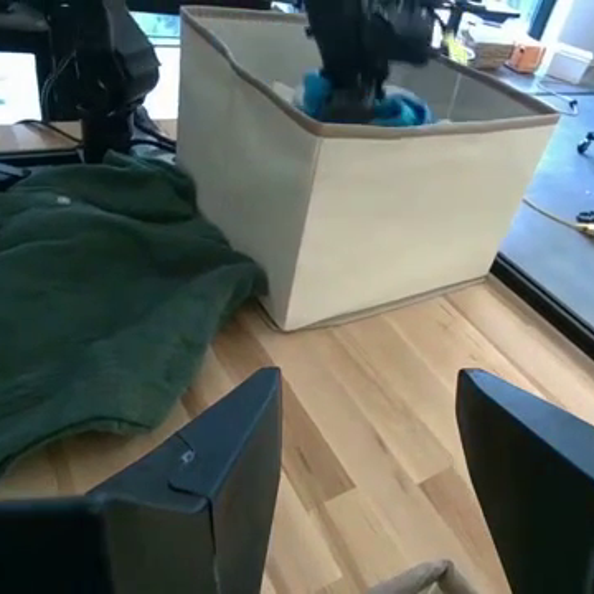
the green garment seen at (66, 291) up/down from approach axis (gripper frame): Down: 9.8 cm
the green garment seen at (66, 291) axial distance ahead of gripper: 33.3 cm
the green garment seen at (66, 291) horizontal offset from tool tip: Left: 23.6 cm
